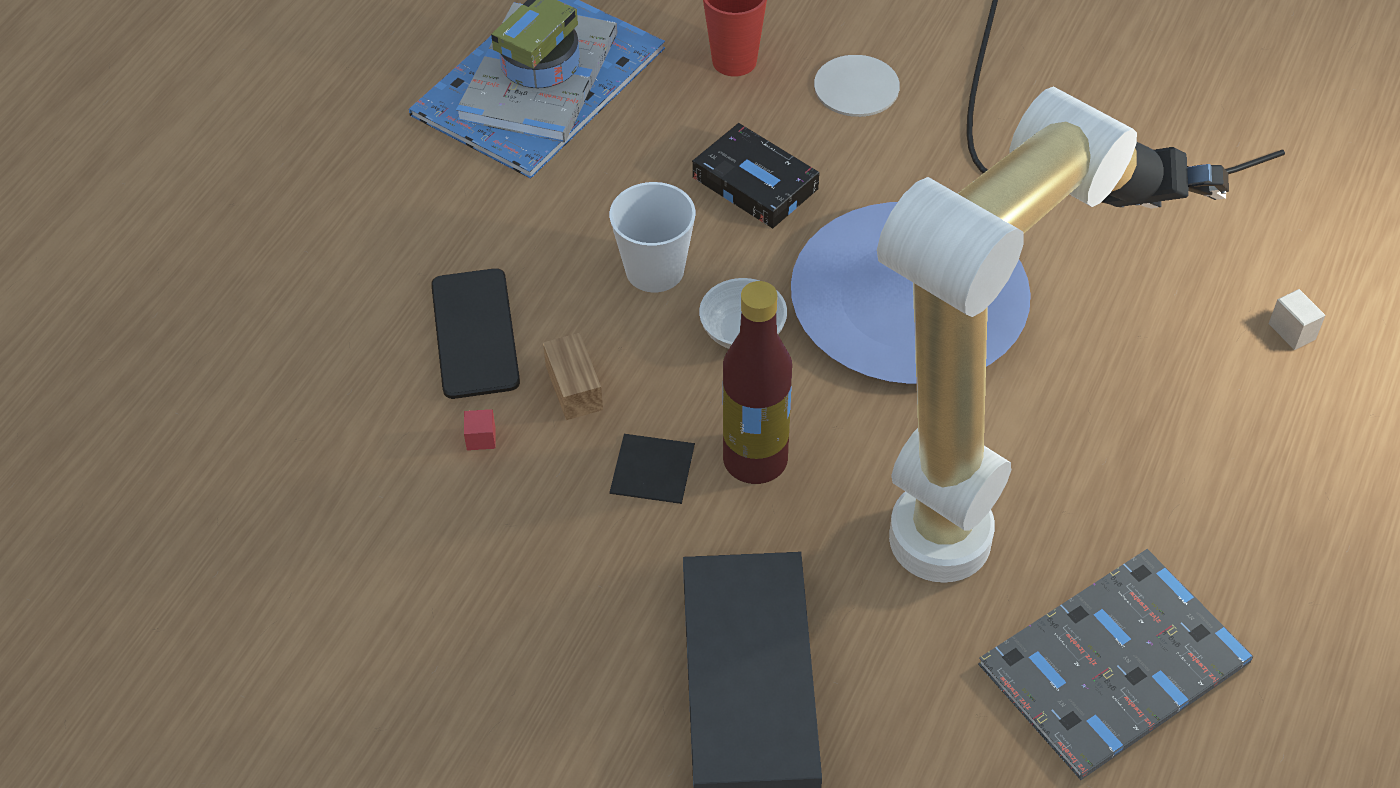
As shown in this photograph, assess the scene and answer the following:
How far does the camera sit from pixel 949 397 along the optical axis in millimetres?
1419

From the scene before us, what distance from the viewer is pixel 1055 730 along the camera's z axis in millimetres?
1540

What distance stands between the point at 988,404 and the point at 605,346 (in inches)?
14.55

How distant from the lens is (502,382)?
1769 millimetres

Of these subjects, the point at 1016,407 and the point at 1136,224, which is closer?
the point at 1016,407

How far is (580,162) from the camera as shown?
1.955 metres

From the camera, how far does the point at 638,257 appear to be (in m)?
1.795

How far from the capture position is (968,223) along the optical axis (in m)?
1.257

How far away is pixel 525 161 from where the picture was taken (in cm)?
194.1

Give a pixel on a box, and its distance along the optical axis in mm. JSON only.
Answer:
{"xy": [755, 175], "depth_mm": 1904}

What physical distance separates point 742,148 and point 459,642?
0.618m

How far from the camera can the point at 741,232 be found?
189.3 cm

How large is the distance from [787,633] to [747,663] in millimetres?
44

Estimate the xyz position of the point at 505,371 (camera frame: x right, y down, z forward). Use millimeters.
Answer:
(-185, -21, 1777)

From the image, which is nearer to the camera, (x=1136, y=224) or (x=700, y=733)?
(x=700, y=733)

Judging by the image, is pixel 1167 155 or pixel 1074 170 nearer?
pixel 1074 170

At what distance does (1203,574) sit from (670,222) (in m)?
0.609

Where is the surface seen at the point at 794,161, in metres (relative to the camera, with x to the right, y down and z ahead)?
(0.097, -0.238, 1.915)
